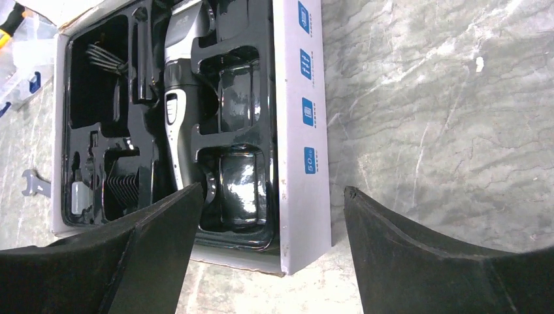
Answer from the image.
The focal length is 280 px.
Estimate the distance that separates the box at <298, 216> and point <416, 101>. I need it in centimeters. Digits only. -> 9.9
Please report the distance between the lens and the box at <298, 216>. I need it in centimeters. Digits only. -> 15.0
farther from camera: point <240, 38> than point <430, 301>? Answer yes or no. -> yes
